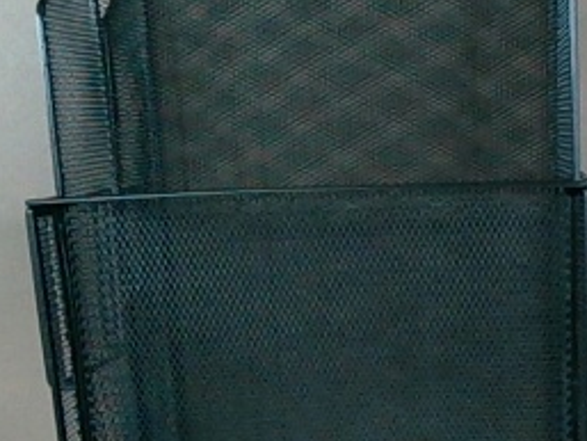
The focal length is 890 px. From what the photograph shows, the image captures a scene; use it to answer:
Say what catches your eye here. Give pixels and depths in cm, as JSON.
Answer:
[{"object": "black basket", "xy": [320, 266], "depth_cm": 54.4}]

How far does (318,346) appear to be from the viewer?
550 mm

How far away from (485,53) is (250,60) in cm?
13.9

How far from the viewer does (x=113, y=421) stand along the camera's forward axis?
479 mm

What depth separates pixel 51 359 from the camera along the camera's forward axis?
1.429ft

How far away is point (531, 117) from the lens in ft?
1.694

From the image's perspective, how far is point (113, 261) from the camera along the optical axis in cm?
48.3

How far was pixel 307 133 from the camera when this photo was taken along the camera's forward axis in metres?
0.542

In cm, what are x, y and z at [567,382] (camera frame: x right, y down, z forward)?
(13.5, 8.0, 42.0)

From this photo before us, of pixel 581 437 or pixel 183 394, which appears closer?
pixel 581 437

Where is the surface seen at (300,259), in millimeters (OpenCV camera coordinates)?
(6, 24, 545)

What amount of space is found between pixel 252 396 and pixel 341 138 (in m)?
0.170

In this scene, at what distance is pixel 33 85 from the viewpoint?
571 millimetres

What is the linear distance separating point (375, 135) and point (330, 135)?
2.7 cm

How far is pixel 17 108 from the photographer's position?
0.574m

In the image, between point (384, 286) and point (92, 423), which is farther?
point (384, 286)

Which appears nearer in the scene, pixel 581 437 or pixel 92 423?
pixel 581 437

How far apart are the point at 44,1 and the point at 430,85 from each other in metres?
0.213
